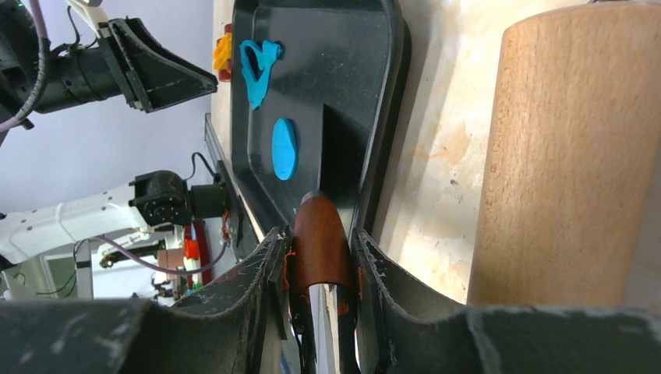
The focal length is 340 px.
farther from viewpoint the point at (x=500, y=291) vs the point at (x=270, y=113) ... the point at (x=270, y=113)
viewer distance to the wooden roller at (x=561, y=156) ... 83 millimeters
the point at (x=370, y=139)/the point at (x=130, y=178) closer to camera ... the point at (x=370, y=139)
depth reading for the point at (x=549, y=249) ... 87 millimeters
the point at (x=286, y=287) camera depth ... 107 millimeters
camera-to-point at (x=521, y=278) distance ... 93 millimeters
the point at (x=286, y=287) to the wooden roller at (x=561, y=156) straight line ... 85 millimeters
